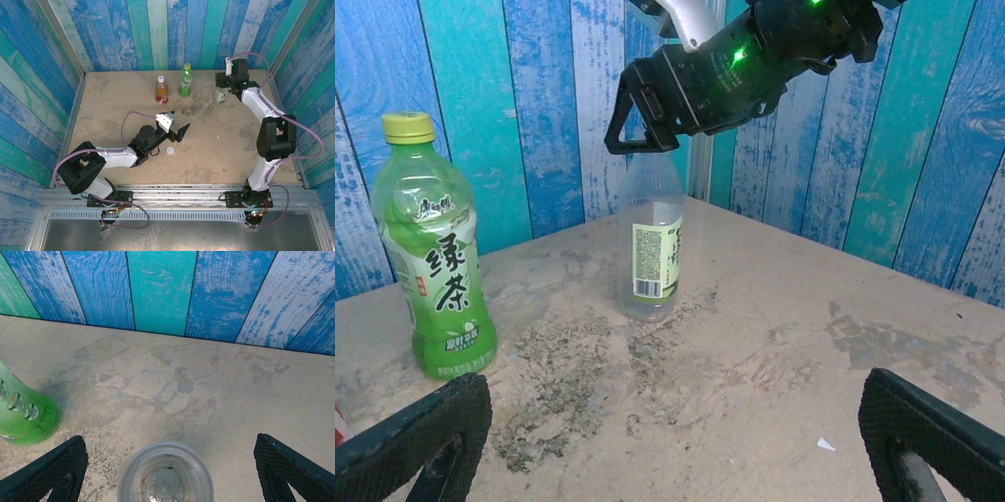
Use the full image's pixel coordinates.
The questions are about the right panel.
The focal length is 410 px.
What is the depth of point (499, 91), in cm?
52.5
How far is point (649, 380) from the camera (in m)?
0.369
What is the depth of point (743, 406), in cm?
34.6
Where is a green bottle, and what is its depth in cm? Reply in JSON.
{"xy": [434, 274], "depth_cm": 30.8}
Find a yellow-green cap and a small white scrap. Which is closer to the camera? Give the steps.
Yellow-green cap: pixel (408, 125), depth ≈ 27.3 cm
Small white scrap: pixel (826, 445), depth ≈ 31.5 cm
Compare the depths: 27.3 < 31.5
Closer to the camera: yellow-green cap
